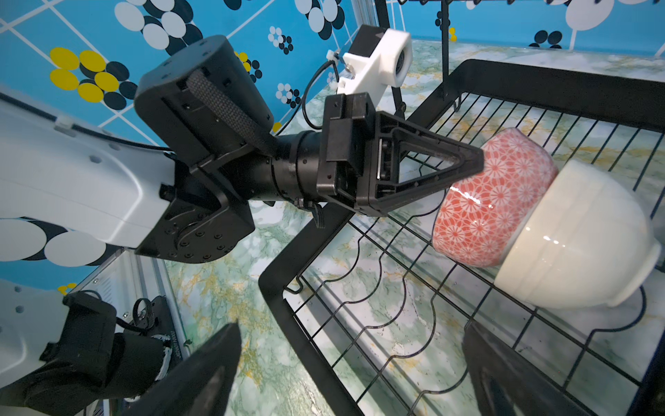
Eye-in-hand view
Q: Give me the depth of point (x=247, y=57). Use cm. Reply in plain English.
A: Estimated at 50.1 cm.
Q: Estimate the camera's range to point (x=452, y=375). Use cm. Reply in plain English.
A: About 21.5 cm.
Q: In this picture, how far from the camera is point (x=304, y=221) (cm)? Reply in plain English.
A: Its depth is about 37.3 cm.
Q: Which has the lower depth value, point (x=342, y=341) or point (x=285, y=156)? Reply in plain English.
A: Point (x=285, y=156) is nearer the lens.
